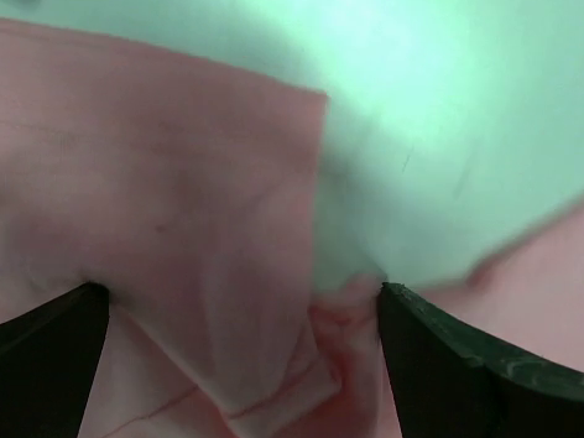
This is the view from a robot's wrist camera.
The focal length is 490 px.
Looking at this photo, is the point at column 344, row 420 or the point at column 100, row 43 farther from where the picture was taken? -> The point at column 344, row 420
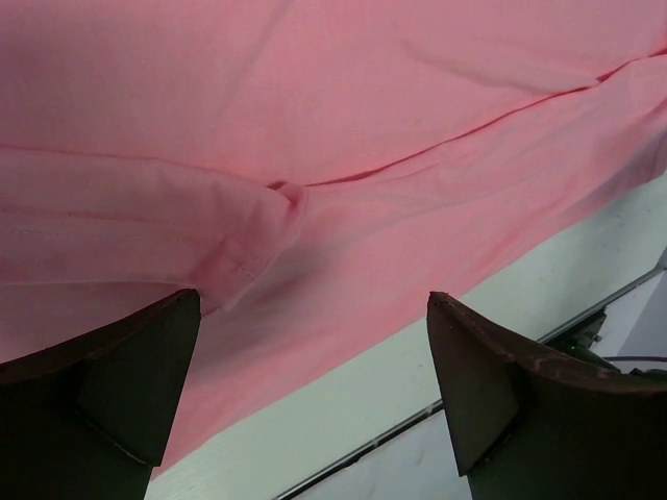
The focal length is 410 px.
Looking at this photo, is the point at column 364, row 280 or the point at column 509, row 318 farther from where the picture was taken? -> The point at column 509, row 318
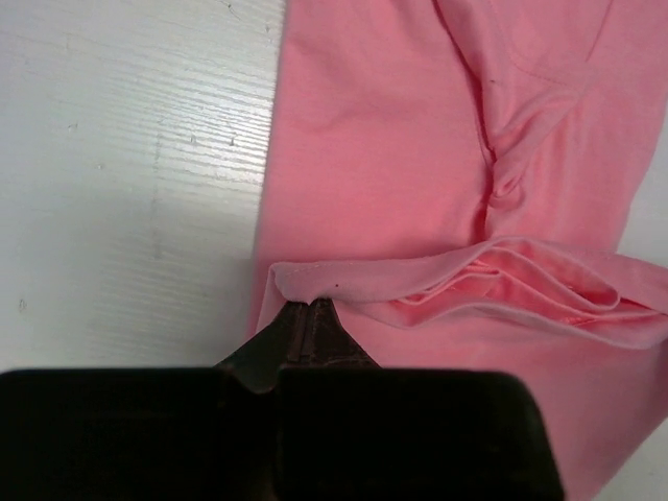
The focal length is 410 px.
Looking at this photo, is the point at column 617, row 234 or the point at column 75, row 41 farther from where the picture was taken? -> The point at column 617, row 234
